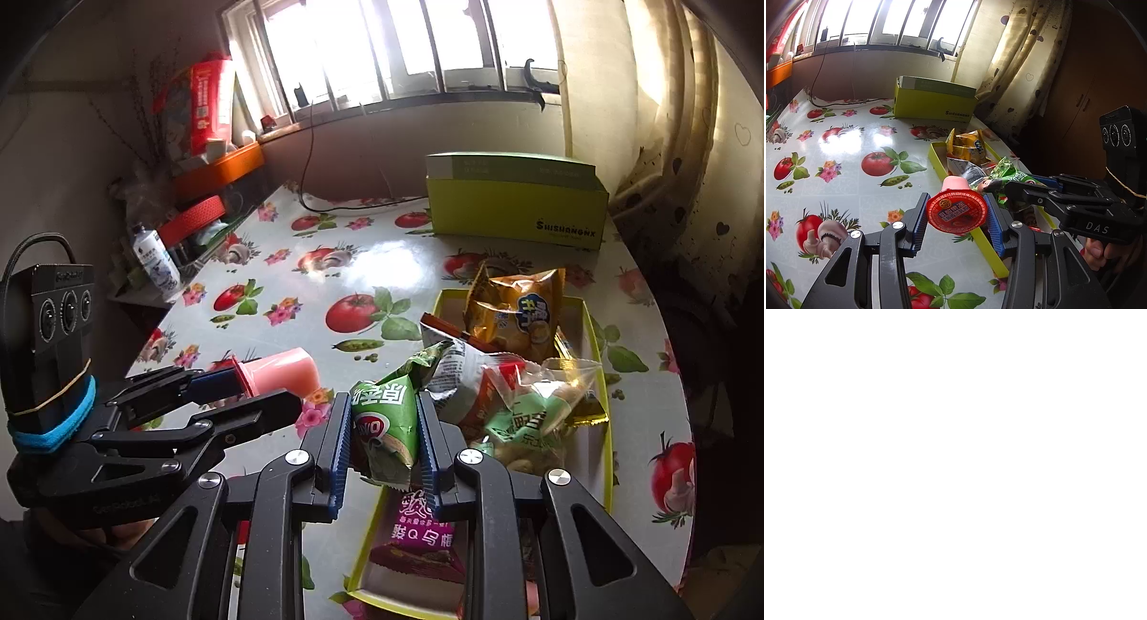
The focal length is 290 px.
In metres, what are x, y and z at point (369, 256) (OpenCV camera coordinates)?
(-0.017, -0.105, 0.444)

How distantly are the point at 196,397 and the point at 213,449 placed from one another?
0.071m

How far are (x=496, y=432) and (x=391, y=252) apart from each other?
1.100 ft

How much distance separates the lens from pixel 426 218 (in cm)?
50.2

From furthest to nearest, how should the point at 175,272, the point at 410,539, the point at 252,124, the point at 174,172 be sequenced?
the point at 252,124 > the point at 174,172 > the point at 175,272 > the point at 410,539

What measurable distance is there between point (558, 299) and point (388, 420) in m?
0.206

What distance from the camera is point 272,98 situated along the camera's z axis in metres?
0.678

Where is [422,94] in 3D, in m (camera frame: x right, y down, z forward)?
(0.095, -0.529, 0.521)

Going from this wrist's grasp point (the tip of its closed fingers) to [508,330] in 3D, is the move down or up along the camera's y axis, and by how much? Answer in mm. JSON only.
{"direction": "up", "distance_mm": 32}

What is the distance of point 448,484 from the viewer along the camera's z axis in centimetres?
7.1

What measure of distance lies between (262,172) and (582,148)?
2.750 ft

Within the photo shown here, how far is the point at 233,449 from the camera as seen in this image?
0.248m

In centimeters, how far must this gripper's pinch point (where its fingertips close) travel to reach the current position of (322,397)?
16.1

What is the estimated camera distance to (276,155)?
28.46 inches

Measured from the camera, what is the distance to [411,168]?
2.168 ft

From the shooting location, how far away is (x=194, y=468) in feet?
0.267

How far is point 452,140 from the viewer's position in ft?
1.883

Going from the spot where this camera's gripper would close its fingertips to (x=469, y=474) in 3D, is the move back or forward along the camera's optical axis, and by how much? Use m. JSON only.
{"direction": "back", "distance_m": 0.057}

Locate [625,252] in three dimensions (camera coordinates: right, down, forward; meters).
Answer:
(0.372, -0.110, 0.322)

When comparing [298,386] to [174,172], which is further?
[174,172]

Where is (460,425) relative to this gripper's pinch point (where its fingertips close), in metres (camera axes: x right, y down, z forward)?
(0.051, 0.030, 0.051)

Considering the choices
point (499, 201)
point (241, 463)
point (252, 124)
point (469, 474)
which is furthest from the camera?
point (252, 124)

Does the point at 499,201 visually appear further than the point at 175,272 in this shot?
No

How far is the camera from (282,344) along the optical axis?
1.119 ft

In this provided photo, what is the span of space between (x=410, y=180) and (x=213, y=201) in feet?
1.667

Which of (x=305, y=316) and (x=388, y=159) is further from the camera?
(x=388, y=159)

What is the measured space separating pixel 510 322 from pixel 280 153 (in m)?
0.805
